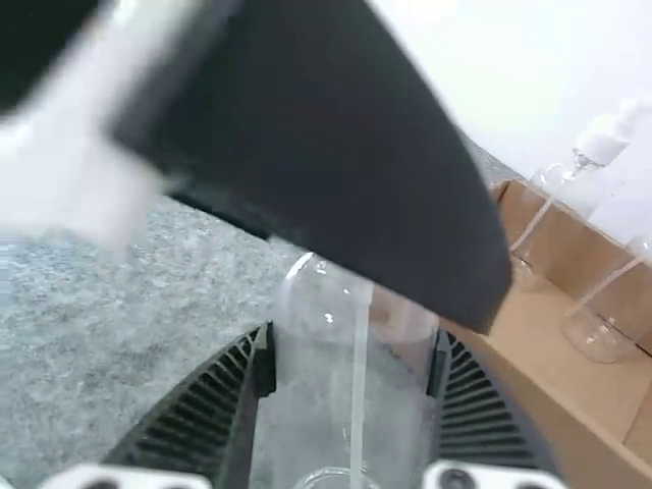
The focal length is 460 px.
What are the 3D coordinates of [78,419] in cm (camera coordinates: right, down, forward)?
(-10.8, 7.3, 19.3)

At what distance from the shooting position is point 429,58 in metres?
0.480

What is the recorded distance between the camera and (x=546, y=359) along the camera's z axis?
276 mm

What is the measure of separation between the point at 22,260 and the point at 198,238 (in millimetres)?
87

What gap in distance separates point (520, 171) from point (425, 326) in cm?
37.6

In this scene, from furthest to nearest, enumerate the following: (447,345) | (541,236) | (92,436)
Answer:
(541,236) → (92,436) → (447,345)

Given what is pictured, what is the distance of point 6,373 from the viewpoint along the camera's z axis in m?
0.198

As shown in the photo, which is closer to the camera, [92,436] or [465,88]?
[92,436]

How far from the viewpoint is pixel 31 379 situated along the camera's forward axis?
19.9cm

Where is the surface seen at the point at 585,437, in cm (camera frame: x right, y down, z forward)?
(11.1, 8.5, 20.5)

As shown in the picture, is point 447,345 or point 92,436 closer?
point 447,345

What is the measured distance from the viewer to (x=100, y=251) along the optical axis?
25.0 cm

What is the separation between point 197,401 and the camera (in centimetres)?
9.4

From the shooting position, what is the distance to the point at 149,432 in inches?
3.35

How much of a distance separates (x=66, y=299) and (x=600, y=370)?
30.3 centimetres

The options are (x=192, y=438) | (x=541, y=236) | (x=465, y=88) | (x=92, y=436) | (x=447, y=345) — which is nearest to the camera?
(x=192, y=438)

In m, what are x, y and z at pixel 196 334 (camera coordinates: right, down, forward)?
(-0.070, 0.045, 0.231)

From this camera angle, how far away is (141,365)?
0.704 feet

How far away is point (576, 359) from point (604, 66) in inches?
9.30

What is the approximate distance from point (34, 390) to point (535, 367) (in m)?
0.257

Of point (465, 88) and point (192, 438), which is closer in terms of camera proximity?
point (192, 438)

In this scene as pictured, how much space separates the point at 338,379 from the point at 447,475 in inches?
1.67

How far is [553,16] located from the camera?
0.379 meters
